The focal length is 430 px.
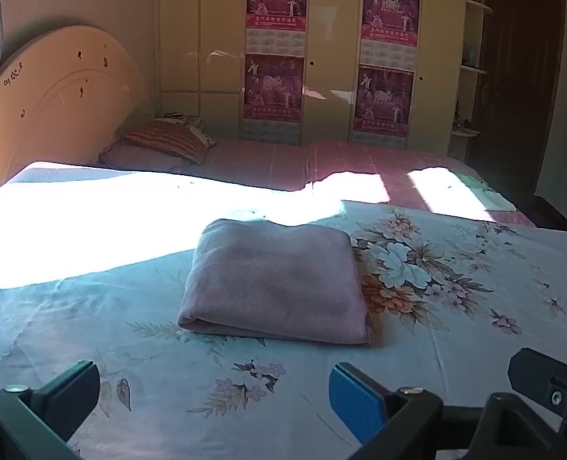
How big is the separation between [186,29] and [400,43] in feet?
4.778

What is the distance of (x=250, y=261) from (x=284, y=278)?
54 mm

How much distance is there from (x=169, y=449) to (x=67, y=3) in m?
1.854

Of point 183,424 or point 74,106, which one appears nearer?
point 183,424

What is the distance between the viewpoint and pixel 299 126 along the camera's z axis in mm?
2938

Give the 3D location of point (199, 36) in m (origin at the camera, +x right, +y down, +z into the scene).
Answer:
(-0.528, -1.336, 2.653)

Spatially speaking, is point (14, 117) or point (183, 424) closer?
point (183, 424)

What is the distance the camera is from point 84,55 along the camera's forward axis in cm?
160.0

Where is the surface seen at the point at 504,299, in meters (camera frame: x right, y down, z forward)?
(0.384, 0.109, 0.654)

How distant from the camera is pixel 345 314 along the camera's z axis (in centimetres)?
51.2

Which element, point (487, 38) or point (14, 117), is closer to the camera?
point (14, 117)

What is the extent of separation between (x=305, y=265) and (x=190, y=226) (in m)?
0.283

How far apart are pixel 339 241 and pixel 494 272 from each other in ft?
1.073

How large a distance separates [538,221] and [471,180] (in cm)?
179.3

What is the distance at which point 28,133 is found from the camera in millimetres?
1262

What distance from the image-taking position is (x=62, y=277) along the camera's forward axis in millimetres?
560

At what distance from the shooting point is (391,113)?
9.469ft

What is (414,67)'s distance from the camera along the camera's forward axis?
273.2 centimetres

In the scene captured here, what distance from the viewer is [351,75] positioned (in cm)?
277.6

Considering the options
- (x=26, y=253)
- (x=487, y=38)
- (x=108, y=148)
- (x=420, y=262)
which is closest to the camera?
(x=26, y=253)

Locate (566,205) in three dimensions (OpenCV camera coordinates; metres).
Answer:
(2.570, -0.275, 3.214)

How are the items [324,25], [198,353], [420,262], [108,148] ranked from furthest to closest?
[324,25]
[108,148]
[420,262]
[198,353]

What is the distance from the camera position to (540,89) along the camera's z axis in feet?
10.349
